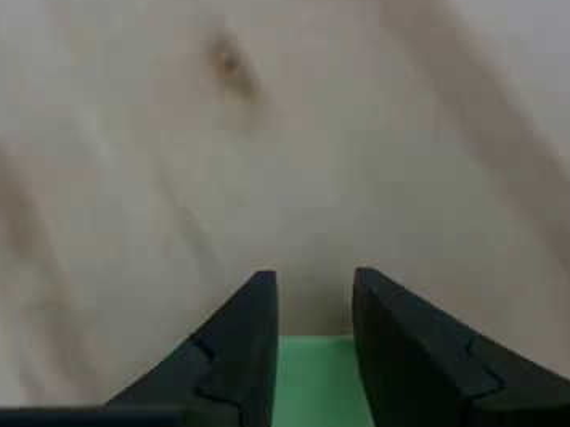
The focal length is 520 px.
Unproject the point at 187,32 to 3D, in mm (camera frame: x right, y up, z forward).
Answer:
(-20, 37, 107)

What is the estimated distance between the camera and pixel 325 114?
10.1 cm

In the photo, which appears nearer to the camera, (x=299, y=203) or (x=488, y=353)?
(x=488, y=353)

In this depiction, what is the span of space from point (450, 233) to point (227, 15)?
0.201 feet

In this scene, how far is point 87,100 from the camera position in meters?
0.111

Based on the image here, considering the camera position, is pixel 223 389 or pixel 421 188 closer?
pixel 223 389

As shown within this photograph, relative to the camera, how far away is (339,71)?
3.95 inches

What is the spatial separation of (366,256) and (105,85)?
6.5cm

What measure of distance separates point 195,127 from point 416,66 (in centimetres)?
4.5

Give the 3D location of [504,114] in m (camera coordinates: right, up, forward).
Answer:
(0.039, 0.018, 0.094)

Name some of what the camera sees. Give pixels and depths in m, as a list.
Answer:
- light-green eraser block (315, 390): 0.101 m

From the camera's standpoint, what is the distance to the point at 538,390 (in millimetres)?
61

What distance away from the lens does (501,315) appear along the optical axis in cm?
9.4

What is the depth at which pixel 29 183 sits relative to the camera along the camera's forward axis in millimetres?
113

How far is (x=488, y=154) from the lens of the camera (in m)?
0.095

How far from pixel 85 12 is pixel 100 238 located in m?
0.049

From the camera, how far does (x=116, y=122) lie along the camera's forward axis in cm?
10.9
